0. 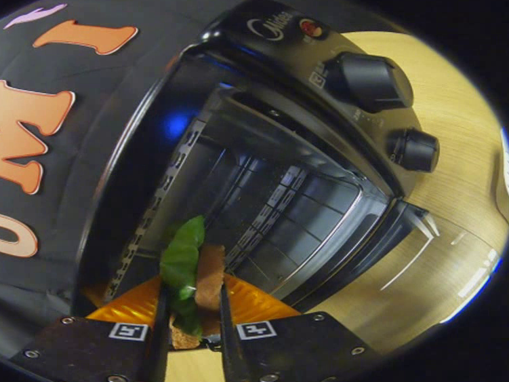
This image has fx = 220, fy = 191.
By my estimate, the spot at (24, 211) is 32.2 cm from the camera.
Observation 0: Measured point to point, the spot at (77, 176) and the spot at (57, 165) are 5.5 cm apart.
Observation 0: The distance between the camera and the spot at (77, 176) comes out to 37.0 cm.
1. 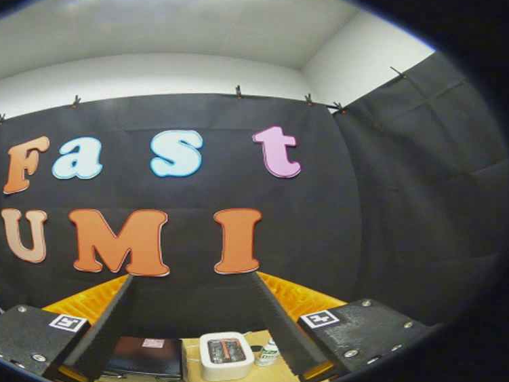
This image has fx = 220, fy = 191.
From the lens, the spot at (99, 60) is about 123.0 cm away.
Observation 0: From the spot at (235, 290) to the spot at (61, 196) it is 49.8 cm.
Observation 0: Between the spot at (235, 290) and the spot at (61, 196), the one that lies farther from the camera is the spot at (61, 196).
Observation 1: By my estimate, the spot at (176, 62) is 148.3 cm from the camera.
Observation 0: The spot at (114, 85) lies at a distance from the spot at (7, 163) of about 32.3 cm.
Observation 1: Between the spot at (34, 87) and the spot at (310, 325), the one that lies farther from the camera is the spot at (34, 87).
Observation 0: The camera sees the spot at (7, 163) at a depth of 25.2 cm.
